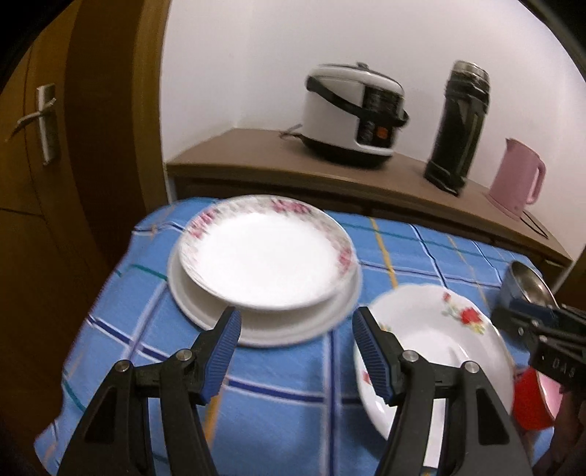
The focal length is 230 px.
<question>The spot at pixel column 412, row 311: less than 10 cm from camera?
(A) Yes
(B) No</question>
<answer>B</answer>
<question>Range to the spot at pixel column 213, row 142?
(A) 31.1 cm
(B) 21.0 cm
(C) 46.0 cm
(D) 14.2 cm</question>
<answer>C</answer>
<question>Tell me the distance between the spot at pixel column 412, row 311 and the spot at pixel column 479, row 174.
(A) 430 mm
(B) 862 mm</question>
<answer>B</answer>
